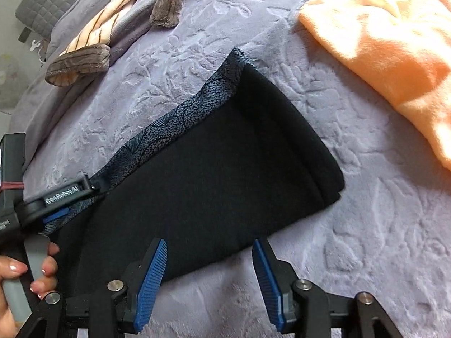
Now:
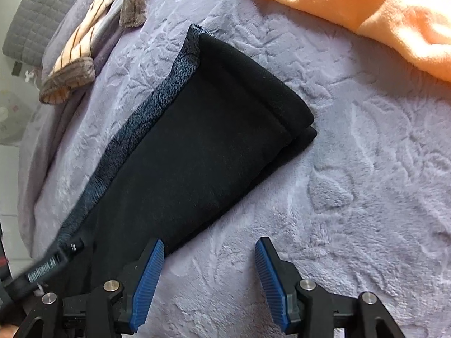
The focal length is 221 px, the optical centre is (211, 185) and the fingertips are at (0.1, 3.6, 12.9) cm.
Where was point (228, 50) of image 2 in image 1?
[271, 89]
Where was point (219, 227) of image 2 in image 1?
[230, 264]
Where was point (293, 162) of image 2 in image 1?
[311, 218]
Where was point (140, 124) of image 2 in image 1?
[158, 138]
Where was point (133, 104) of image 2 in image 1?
[151, 113]
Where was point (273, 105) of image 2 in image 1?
[308, 160]
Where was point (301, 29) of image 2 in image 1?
[346, 89]
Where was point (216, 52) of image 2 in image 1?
[259, 88]
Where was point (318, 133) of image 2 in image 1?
[341, 197]
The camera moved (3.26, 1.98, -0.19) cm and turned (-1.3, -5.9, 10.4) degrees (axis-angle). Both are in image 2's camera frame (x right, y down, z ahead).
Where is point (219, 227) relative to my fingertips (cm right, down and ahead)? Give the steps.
In image 1: (230, 264)
Lens distortion: small
With the camera's turn undone = (230, 264) rotated by (1.3, 5.9, -10.4) degrees = (267, 253)
Parallax in x = 267 - 219 = 48 px
Pixels from centre = 267 - 211 = 56 px
Depth = (focal length * move right - pixels from centre * move ahead) / parallax = (221 * 3.26 - 56 * (-0.19)) / 48 = (720.46 - (-10.64)) / 48 = 731.1 / 48 = 15.2 cm
Right of the camera = (x - centre x) * depth / focal length = (219 - 211) * 15.2 / 221 = 0.6 cm
Down from the camera = (y - centre y) * depth / focal length = (227 - 185) * 15.2 / 221 = 2.9 cm
Offset = (right, down, depth) - fingertips = (0.6, 2.9, 15.2) - (0.1, 3.6, 12.9) = (0.5, -0.7, 2.3) cm
Between the fingers? no
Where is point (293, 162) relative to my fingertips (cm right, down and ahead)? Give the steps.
In image 1: (311, 218)
Lens distortion: too large to triangulate
Estimated depth ~ 11.9 cm
Right of the camera ~ 4.7 cm
Down from the camera ~ -1.4 cm
Offset = (right, down, depth) - fingertips = (4.7, -1.4, 11.9) - (0.1, 3.6, 12.9) = (4.6, -5.0, -1.0) cm
Between the fingers? no
